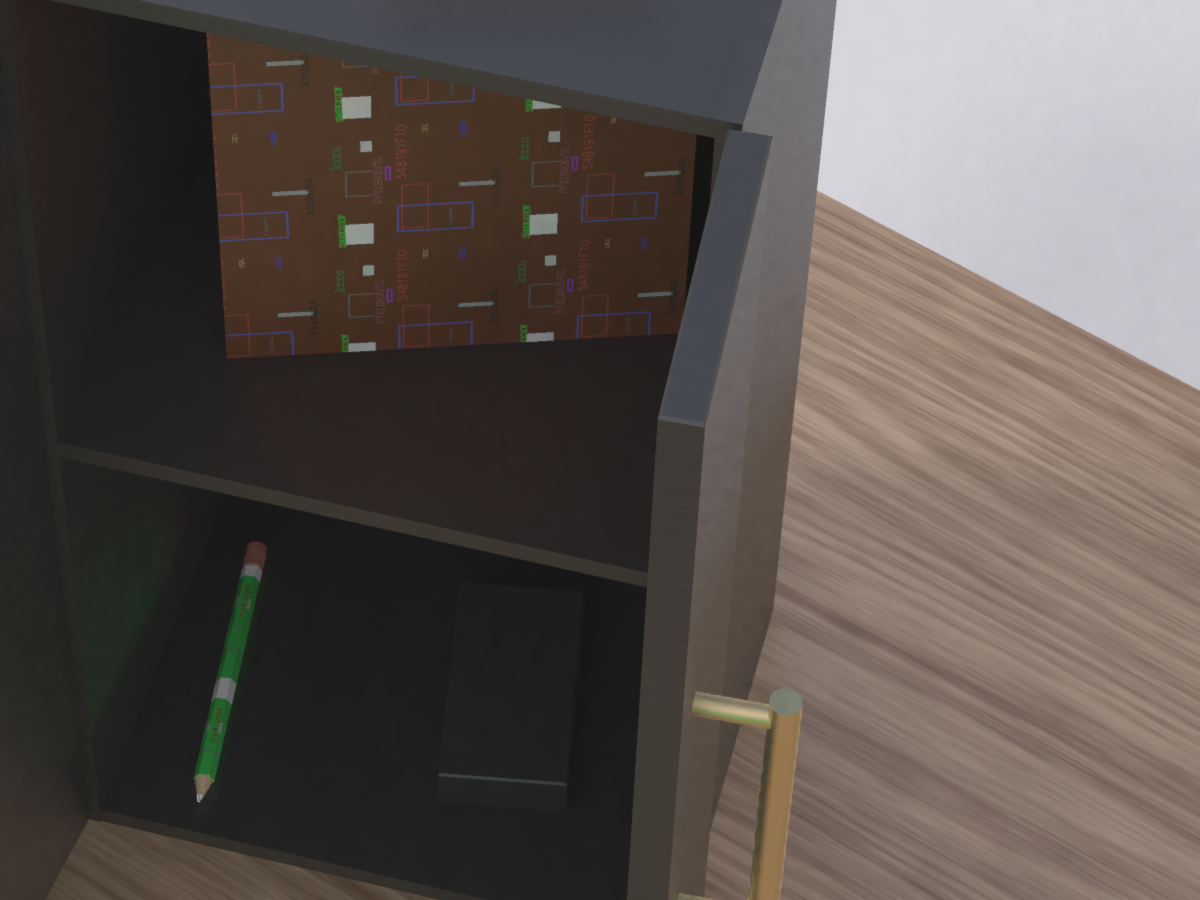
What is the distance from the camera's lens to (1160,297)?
281.3cm

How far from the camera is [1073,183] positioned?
9.431 ft

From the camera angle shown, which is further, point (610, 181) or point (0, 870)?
point (0, 870)

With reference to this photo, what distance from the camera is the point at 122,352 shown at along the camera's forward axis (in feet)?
5.06

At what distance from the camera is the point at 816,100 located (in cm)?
150.2

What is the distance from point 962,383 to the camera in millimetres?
1864

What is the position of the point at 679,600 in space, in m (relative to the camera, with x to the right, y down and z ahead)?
(0.024, 0.046, 1.291)

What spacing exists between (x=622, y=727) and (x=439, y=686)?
0.08 metres

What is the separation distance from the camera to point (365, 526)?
5.886ft

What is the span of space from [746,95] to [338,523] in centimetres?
53.4

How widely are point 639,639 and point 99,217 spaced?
361 millimetres

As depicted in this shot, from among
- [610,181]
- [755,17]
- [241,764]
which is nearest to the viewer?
[755,17]

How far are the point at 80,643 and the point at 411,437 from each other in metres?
0.18

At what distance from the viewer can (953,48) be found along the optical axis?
2.95 meters

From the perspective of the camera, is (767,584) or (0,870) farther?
(767,584)

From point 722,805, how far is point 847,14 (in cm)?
133.3

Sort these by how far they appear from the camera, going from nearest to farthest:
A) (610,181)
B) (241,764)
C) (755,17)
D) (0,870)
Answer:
(755,17)
(610,181)
(0,870)
(241,764)

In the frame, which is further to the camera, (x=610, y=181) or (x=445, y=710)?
(x=445, y=710)

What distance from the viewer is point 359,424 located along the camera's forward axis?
1.52 metres

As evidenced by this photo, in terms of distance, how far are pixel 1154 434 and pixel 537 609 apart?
29.8 centimetres

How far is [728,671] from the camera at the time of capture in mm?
1641

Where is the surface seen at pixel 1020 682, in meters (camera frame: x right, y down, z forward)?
(0.176, 0.097, 1.764)

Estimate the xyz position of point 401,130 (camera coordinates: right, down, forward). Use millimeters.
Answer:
(-69, -110, 1453)
